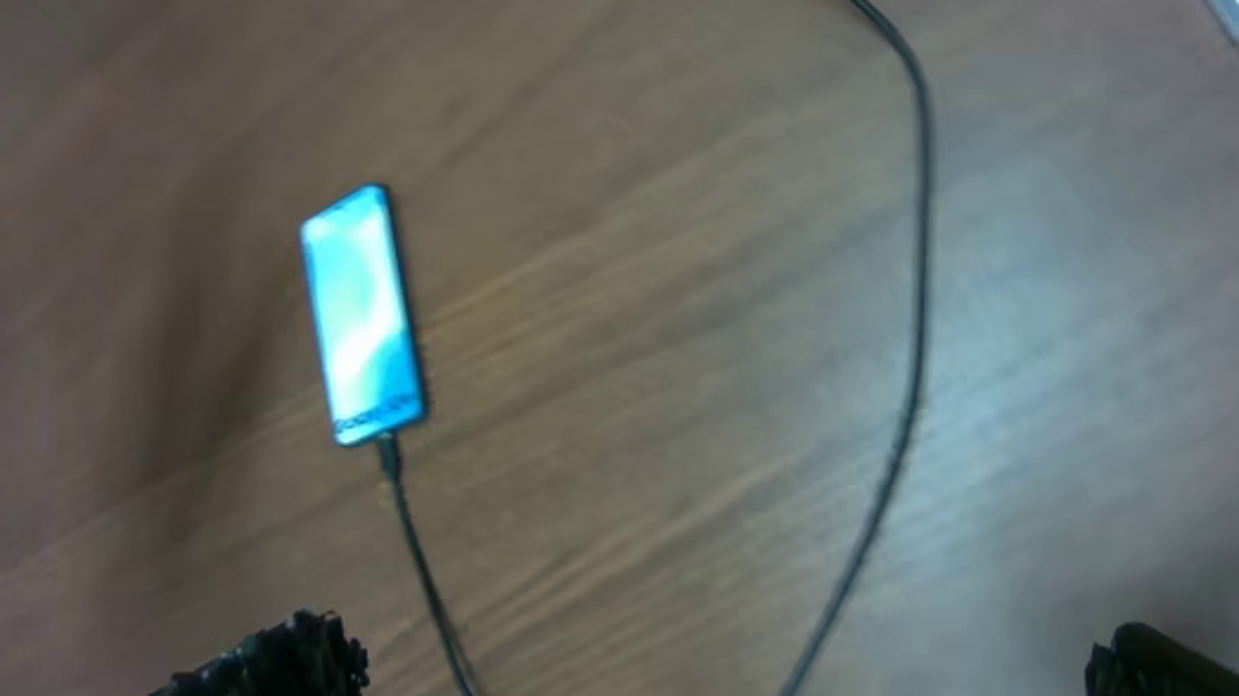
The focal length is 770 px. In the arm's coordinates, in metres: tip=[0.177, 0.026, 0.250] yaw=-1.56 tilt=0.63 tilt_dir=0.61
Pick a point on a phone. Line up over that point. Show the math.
Phone: at (373, 379)
Going straight down, the gripper lands at: (962, 504)
Offset right in the picture ≈ -0.349 m
Offset up in the picture ≈ 0.064 m
Picture right, in the arm's axes = (cos(yaw), sin(yaw)) = (cos(-1.56), sin(-1.56)) = (0.011, -1.000)
Picture up, in the arm's axes = (-sin(yaw), cos(yaw)) = (1.000, 0.011)
Move = offset right * picture right + offset up * picture up = -0.349 * (0.011, -1.000) + 0.064 * (1.000, 0.011) = (0.060, 0.350) m
New position = tip + move = (0.177, 0.026) + (0.060, 0.350) = (0.237, 0.376) m
Length of the move = sqrt(0.060^2 + 0.350^2) = 0.355 m
Lined up before moving (within 0.02 m)? 0.355 >= 0.02, so no
